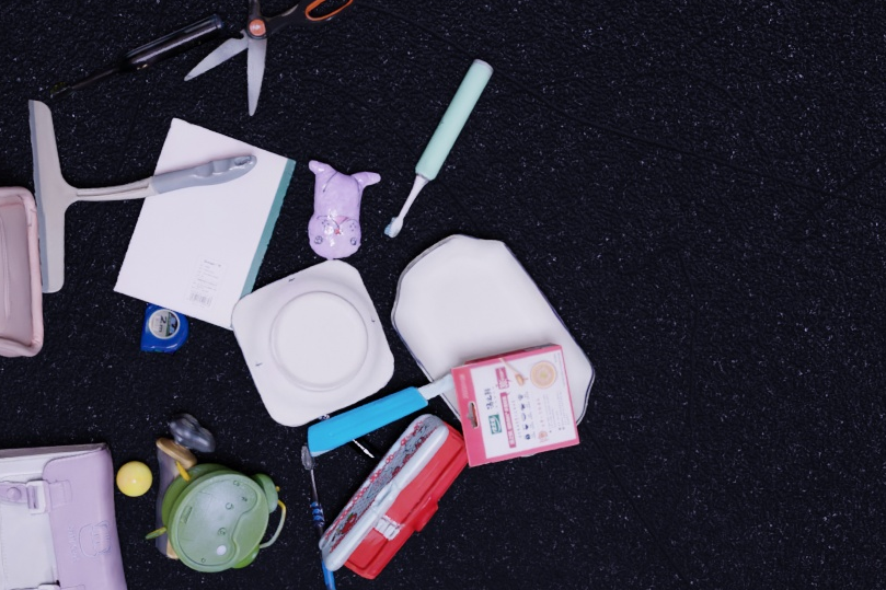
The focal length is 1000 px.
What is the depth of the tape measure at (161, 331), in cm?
115.1
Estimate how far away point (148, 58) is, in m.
1.126
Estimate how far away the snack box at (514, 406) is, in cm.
111.1
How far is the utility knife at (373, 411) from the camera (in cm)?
113.6
